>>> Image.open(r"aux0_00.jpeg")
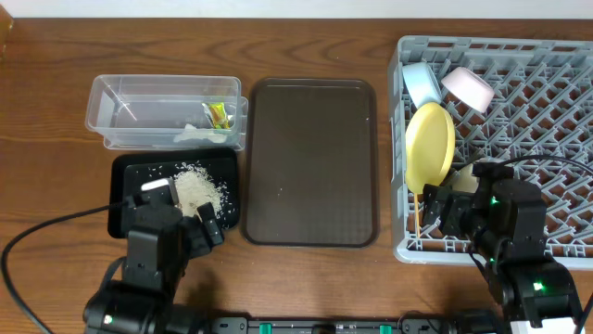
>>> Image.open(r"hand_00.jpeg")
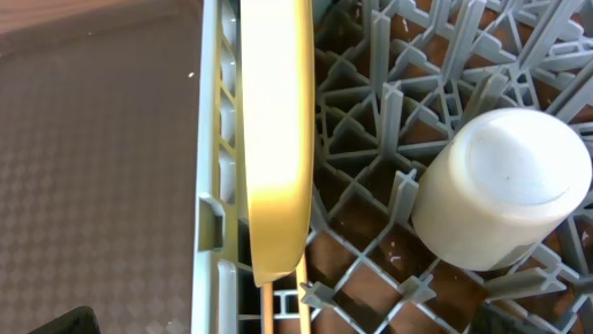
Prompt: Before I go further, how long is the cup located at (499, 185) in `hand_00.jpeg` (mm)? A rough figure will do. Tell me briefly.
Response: 99 mm end to end.

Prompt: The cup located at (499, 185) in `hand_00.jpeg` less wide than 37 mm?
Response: no

